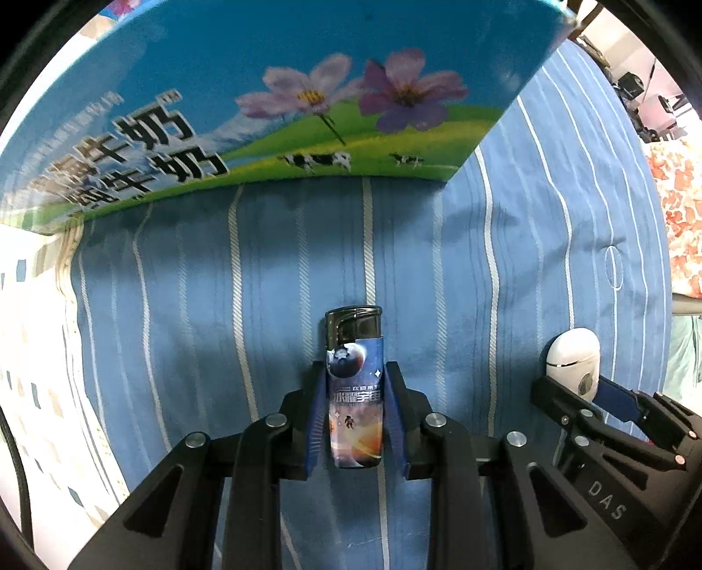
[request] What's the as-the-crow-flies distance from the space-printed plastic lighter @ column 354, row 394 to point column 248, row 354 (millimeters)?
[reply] 58mm
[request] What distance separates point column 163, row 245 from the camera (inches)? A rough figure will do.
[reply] 5in
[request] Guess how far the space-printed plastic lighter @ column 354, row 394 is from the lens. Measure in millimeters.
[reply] 112mm
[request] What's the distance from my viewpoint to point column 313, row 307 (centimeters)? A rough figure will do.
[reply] 13cm
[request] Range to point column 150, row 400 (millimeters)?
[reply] 127mm
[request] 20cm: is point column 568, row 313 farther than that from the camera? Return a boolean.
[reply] false
